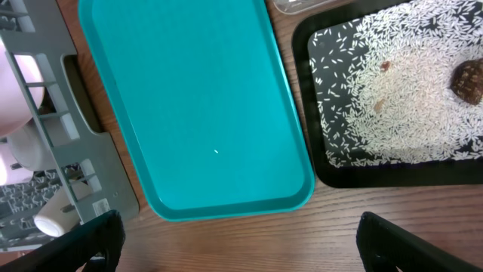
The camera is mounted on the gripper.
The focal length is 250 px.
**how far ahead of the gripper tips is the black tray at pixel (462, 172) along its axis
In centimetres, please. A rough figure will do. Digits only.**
14

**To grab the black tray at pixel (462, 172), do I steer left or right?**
right

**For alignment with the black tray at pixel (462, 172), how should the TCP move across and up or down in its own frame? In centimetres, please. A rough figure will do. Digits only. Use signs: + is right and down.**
[23, 7]

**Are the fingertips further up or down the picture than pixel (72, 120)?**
down

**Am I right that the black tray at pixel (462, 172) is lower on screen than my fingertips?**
no

